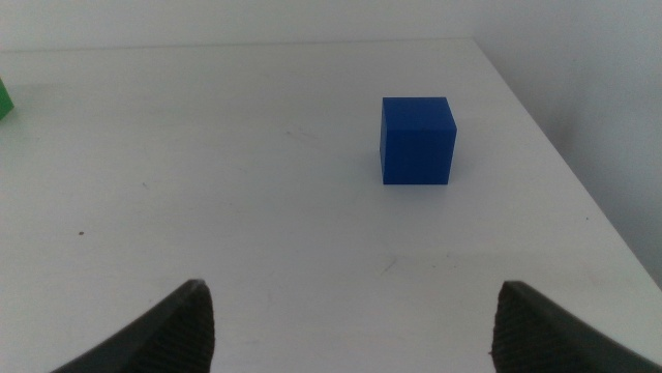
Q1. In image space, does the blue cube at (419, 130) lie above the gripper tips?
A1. yes

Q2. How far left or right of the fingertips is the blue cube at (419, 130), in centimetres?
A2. right by 5.7

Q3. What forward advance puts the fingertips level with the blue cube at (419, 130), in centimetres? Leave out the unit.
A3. 23.3

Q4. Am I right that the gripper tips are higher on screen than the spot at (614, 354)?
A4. yes

